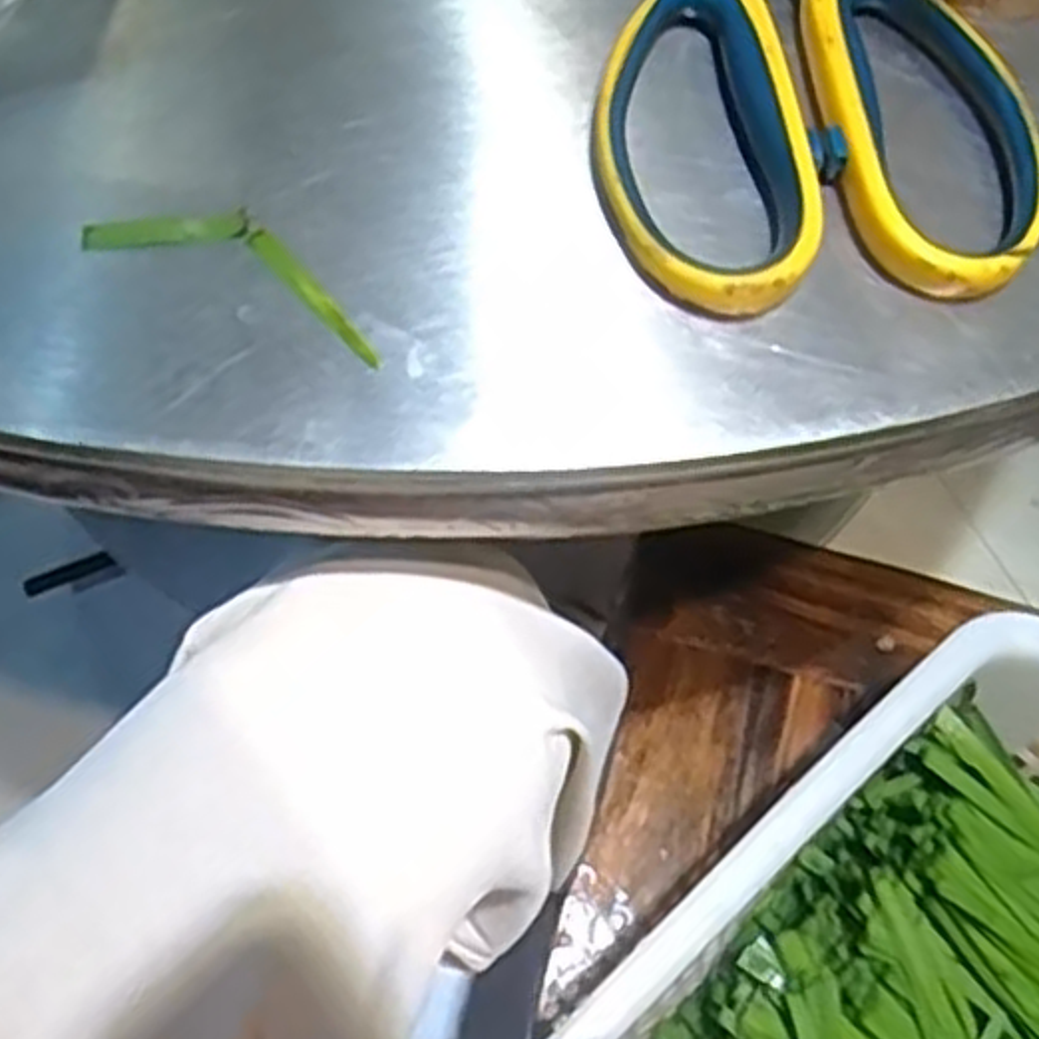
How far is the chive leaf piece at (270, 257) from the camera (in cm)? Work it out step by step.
Edge pixels: (81, 236), (381, 360)
True span ≈ 7.1 cm
Span in pixels = √((381 - 81)² + (360 - 236)²) = 325 px
Focal length ≈ 1200 px
Depth = focal length · true span / span in pixels = 1200 · 7.1 / 325 = 26.2 cm
